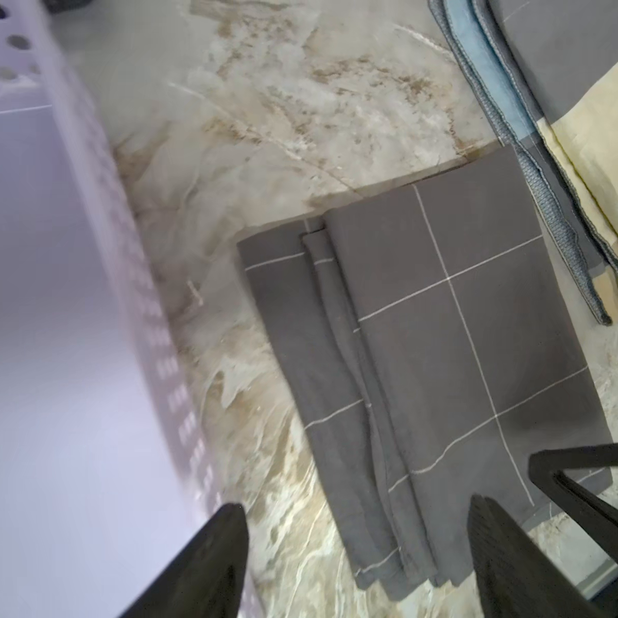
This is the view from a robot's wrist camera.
Input: Work out how far left or right the dark grey cloth @ [404, 290] is from the claw. Reply in plain English.
Output: Should be 2.9 centimeters to the right.
Input: Forward distance along the approach axis, fingertips to the dark grey cloth @ [404, 290]? Reply in plain English.
Output: 14.7 centimeters ahead.
